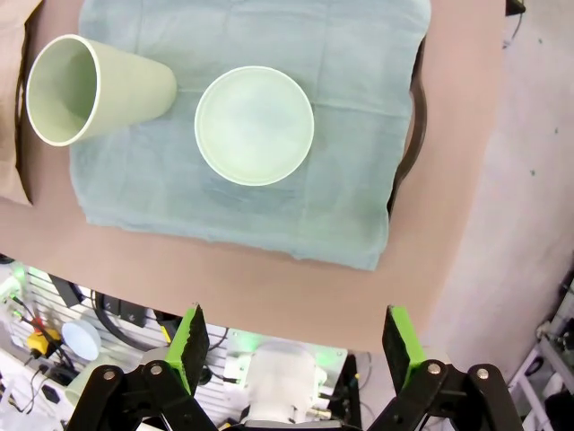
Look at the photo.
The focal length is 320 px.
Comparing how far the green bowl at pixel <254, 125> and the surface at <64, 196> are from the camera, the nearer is the green bowl at pixel <254, 125>.
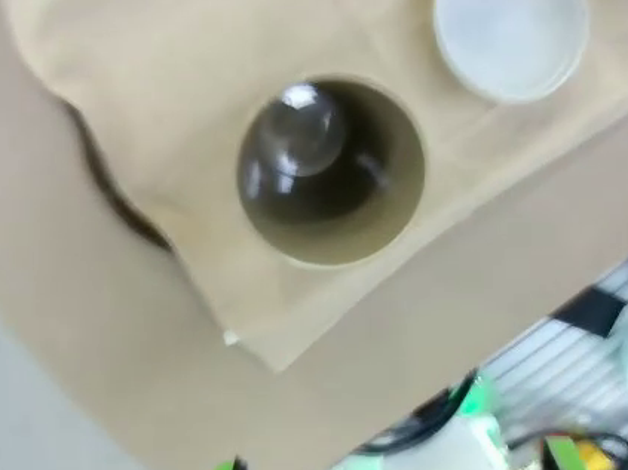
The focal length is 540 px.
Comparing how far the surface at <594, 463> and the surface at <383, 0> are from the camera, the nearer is the surface at <383, 0>.
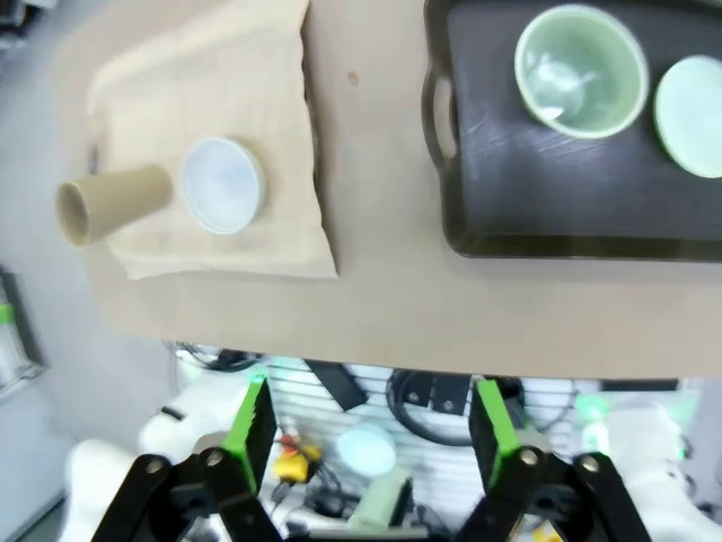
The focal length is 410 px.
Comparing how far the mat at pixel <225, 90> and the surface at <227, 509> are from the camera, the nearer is the surface at <227, 509>.
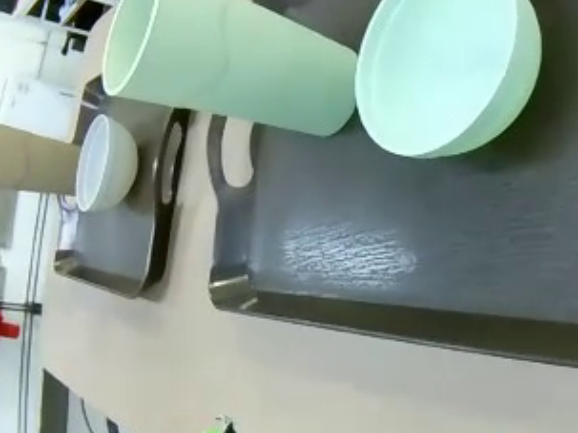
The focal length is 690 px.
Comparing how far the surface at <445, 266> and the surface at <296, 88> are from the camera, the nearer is the surface at <445, 266>.
